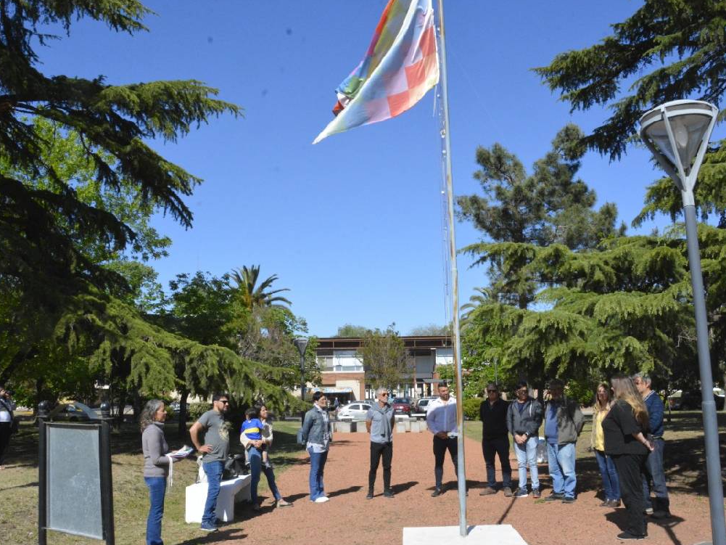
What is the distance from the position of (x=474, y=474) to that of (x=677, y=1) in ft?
29.9

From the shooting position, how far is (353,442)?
25.9m

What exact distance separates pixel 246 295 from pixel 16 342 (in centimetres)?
4112

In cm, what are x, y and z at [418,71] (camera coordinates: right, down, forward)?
(56, -205, 728)

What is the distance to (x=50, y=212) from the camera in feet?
52.6

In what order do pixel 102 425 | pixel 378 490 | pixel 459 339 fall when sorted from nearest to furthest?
pixel 102 425 < pixel 459 339 < pixel 378 490

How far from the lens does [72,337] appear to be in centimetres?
1407

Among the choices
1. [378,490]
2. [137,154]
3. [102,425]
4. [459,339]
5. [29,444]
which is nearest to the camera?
[102,425]

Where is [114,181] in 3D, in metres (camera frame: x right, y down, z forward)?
(-5.68, -2.08, 16.56)

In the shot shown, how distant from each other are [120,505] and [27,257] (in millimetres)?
5533

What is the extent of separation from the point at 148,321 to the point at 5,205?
4.05 metres

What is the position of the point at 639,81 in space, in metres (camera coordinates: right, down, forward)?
(4.03, -2.78, 10.33)

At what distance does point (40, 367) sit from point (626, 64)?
20.8 metres

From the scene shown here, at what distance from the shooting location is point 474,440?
24.1 m

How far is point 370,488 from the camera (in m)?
11.5

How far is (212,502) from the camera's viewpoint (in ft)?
30.1

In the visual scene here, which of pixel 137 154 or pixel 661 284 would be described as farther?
pixel 137 154

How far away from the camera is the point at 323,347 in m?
74.8

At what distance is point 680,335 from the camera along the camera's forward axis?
991cm

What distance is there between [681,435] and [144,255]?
22.7 m

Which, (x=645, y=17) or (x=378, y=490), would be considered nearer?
(x=645, y=17)

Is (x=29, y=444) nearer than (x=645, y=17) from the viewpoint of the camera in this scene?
No

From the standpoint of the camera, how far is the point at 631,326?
8761 millimetres
